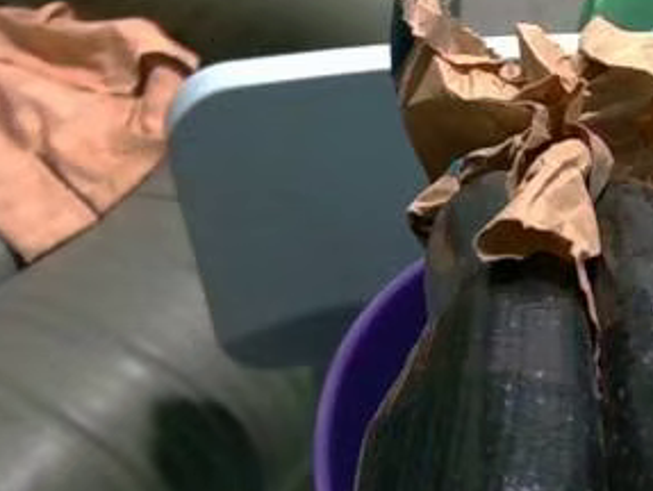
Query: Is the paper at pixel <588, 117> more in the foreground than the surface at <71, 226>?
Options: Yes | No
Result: Yes
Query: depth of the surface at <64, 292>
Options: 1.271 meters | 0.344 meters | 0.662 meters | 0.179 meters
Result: 0.662 meters
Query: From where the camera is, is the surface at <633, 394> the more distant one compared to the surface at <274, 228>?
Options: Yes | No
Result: No
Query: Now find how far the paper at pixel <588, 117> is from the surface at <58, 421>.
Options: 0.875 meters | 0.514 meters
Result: 0.514 meters
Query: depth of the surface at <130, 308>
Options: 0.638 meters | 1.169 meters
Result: 0.638 meters
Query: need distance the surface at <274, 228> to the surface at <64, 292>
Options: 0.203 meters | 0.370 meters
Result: 0.203 meters
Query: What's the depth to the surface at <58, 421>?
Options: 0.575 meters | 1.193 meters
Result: 0.575 meters
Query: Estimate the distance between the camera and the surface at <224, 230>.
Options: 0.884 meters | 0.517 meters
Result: 0.517 meters
